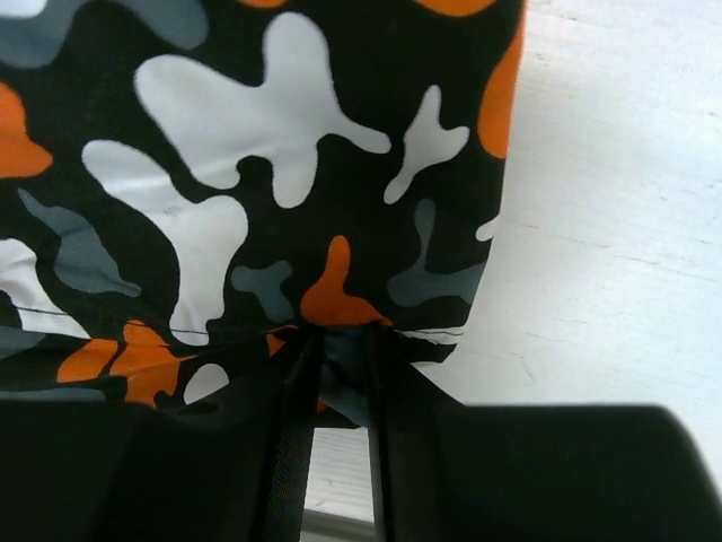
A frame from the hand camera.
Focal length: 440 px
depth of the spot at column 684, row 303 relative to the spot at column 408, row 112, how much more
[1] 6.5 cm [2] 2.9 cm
2
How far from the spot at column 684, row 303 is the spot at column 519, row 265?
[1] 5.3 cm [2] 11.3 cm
1
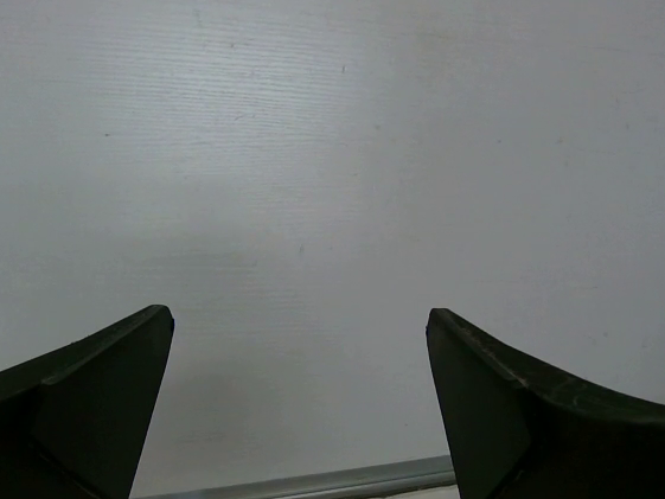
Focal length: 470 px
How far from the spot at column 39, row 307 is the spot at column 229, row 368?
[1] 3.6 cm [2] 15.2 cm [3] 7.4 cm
2
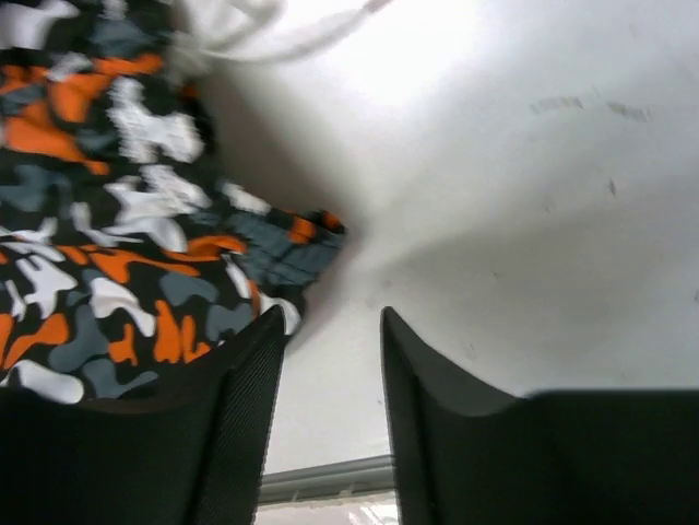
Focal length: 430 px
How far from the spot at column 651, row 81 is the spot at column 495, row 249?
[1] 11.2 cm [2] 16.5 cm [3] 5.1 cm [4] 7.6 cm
4
